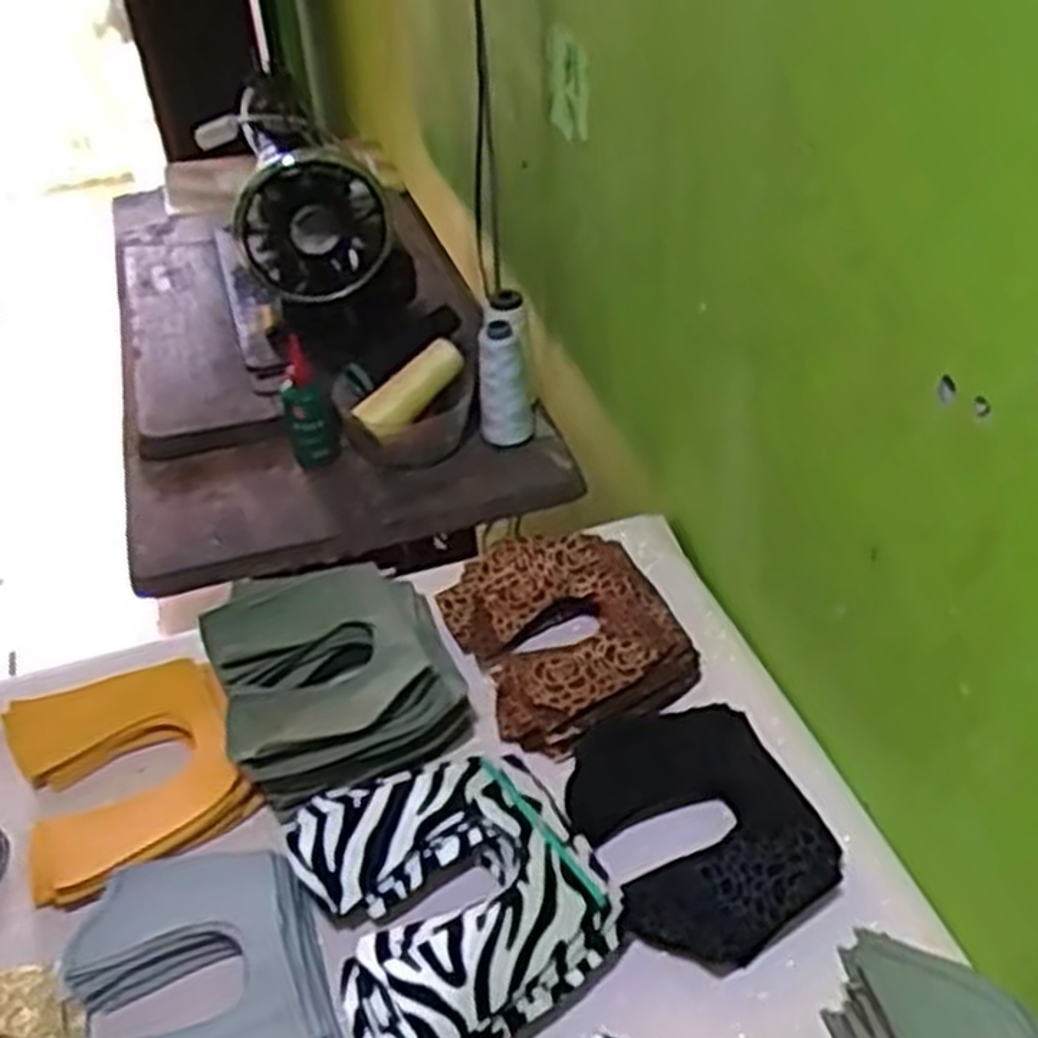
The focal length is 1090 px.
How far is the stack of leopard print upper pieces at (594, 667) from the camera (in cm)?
76.4
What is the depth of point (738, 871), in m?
0.617
